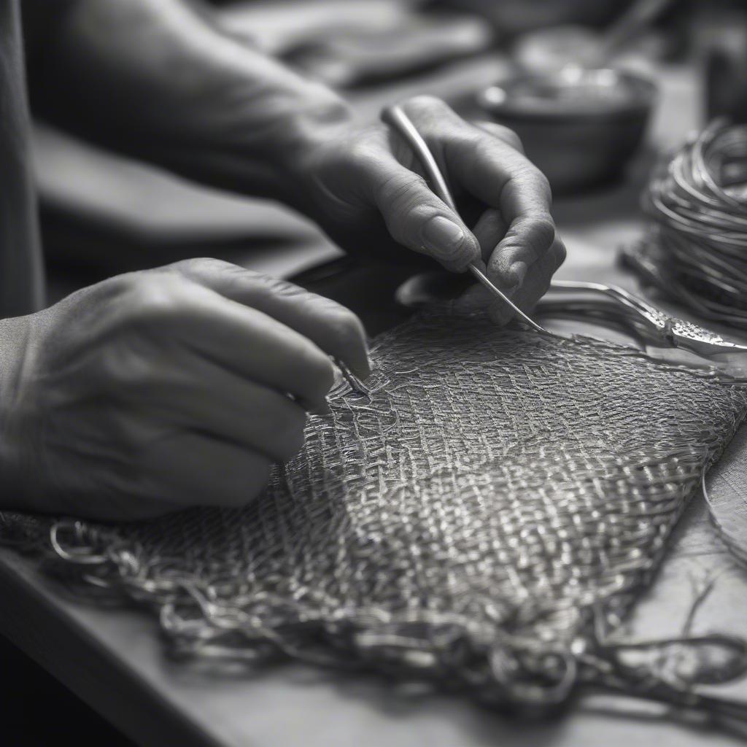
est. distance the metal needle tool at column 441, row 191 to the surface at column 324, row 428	13 centimetres.
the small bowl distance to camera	76 centimetres.
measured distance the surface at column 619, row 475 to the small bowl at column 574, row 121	33 centimetres.
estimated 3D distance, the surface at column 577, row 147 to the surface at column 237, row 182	20 centimetres.
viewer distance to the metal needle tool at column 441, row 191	59 centimetres.
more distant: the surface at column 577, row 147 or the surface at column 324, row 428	The surface at column 577, row 147.
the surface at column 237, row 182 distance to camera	74 centimetres.
